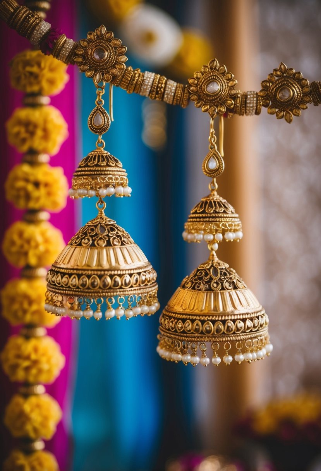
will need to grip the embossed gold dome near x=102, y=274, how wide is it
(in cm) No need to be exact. Close to 4 cm.
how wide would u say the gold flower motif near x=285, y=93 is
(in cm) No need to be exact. Maybe 2 cm.
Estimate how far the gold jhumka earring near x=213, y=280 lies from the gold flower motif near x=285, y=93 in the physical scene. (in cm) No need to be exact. I get 6 cm.
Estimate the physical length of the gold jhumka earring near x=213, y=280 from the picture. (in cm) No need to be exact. Best guess, 10 cm.
